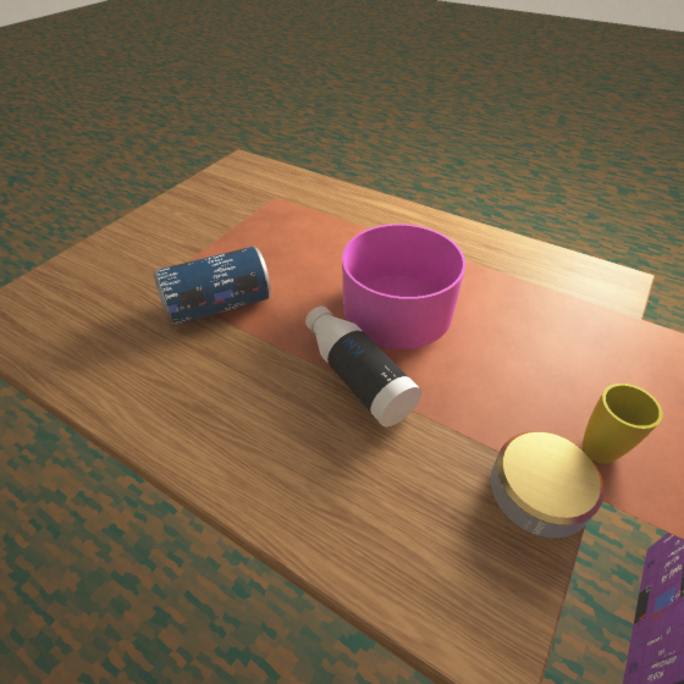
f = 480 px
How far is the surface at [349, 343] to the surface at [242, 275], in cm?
16
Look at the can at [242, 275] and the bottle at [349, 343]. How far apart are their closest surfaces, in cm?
7
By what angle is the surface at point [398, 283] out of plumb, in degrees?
90
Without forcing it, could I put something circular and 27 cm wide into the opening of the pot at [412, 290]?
No
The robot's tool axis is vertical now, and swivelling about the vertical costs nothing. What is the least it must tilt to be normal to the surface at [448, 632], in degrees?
0
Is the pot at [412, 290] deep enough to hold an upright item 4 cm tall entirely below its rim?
Yes
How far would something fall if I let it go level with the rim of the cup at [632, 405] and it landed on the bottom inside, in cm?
6
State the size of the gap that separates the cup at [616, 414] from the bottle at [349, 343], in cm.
15
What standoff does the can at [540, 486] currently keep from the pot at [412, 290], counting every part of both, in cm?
15
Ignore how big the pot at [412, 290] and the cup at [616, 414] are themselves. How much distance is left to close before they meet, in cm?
17
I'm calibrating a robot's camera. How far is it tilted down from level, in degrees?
47
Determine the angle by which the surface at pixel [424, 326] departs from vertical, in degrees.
2
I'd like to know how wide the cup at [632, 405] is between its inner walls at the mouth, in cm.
4
